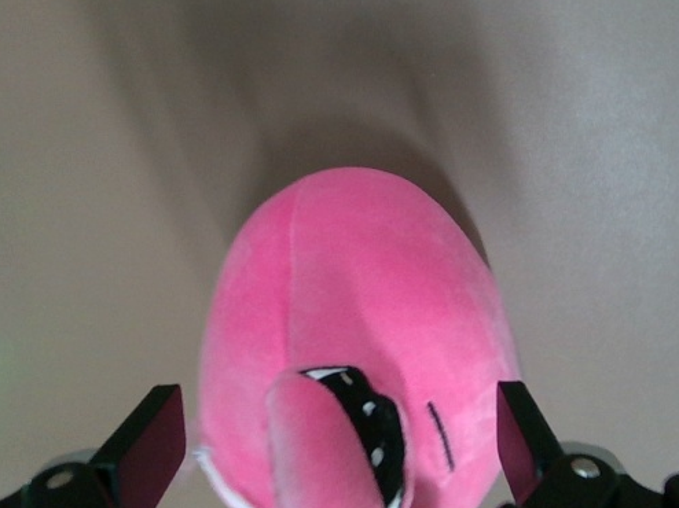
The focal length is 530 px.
What's the left-right and up-down distance between where the gripper is pointing and the hot-pink toy? -> right: 5 mm; up: 5 mm
How far ahead, along the approach direction, is the hot-pink toy from the gripper fingers? -> 21 mm
